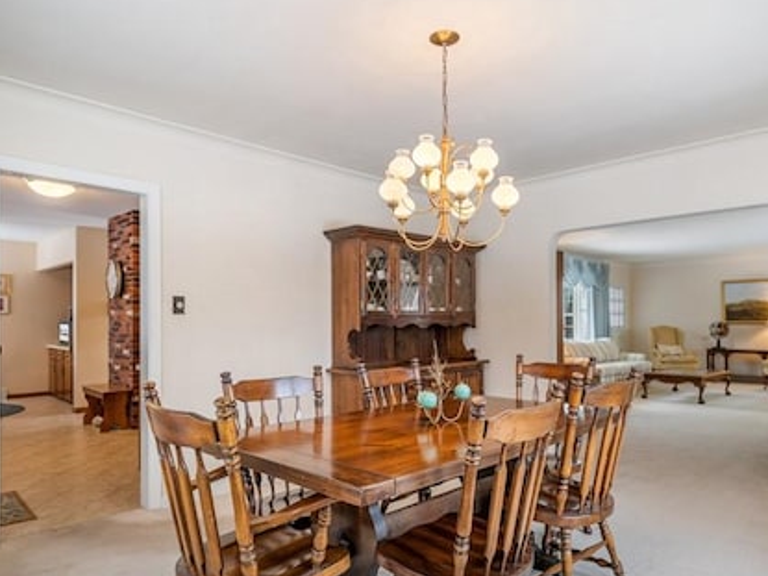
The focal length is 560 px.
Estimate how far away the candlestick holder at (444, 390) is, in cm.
248.8
